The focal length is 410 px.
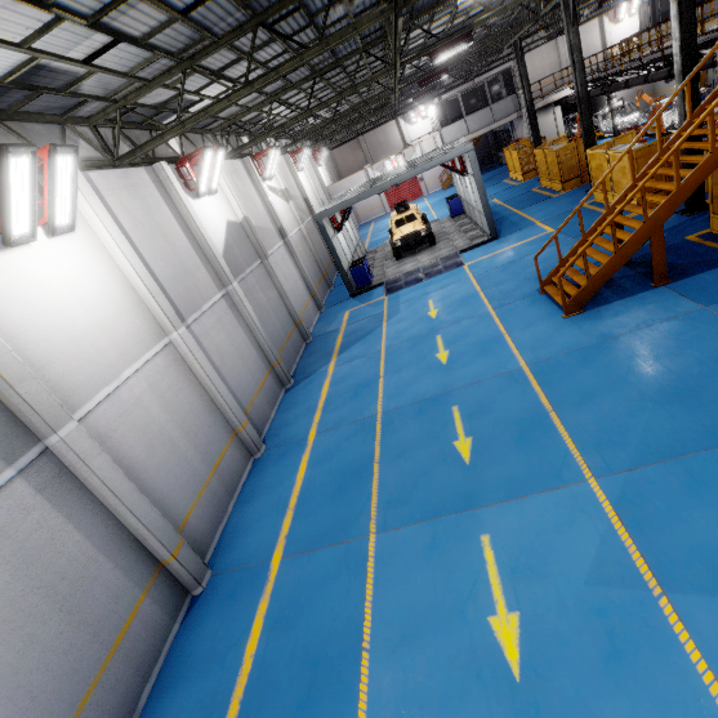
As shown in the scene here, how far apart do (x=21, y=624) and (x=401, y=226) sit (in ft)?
75.2

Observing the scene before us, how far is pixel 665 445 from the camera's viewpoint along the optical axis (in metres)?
6.54

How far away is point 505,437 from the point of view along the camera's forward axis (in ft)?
27.1

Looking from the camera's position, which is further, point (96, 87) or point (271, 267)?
point (271, 267)

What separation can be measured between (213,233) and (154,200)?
2633 mm

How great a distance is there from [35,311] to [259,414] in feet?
21.9

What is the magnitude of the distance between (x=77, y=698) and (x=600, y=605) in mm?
7194

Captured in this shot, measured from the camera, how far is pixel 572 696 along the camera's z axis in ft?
14.2

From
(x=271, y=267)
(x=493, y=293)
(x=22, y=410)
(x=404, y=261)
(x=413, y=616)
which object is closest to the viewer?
(x=413, y=616)

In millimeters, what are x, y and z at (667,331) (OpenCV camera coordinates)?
(6826, -588, 8966)

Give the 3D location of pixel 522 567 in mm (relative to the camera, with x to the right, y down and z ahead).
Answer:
(2381, 3036, 5810)

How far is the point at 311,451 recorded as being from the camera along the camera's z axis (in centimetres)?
1086

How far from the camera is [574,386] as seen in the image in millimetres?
8717

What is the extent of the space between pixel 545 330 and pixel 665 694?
849cm

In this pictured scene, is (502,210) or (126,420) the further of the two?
(502,210)

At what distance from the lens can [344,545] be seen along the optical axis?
24.9 ft

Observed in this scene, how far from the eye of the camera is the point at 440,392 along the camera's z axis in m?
10.7

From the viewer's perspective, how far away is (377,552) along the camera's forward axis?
7.15 m

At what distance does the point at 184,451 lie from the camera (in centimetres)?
935

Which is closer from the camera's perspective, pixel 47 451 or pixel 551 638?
pixel 551 638

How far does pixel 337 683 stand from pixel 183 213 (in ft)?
40.8

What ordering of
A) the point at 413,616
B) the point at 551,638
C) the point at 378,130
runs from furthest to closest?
the point at 378,130 → the point at 413,616 → the point at 551,638

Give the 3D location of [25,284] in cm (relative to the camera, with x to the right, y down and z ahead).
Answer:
(-570, -126, 727)
